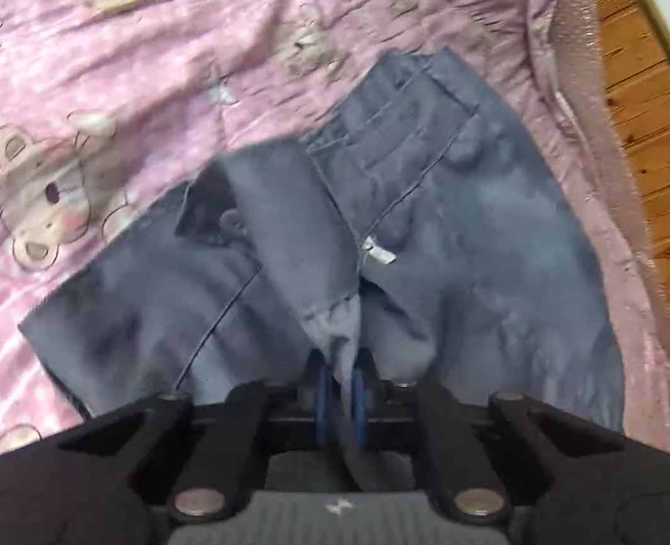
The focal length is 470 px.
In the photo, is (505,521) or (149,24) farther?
(149,24)

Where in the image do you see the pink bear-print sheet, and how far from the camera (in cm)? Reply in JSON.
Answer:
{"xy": [22, 90], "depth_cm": 14.5}

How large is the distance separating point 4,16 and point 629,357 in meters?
0.778

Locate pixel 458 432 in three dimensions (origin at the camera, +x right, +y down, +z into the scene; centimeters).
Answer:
(2.2, 2.9, 8.0)

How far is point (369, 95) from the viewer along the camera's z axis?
301 millimetres

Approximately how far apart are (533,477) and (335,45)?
0.296m

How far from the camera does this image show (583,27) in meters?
0.466

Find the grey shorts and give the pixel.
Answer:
[400,215]

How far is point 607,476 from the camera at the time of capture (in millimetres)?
61

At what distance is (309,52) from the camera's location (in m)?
0.275

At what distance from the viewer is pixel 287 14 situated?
0.272 meters

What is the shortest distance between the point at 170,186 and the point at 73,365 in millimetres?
87

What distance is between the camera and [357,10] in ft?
1.119

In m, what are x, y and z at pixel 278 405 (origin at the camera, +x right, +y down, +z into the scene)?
(-0.012, 0.029, 0.099)

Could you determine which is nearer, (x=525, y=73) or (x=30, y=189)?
(x=30, y=189)

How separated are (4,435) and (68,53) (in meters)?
0.152

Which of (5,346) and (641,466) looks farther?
(5,346)

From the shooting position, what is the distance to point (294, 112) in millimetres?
254

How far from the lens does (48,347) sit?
5.27 inches
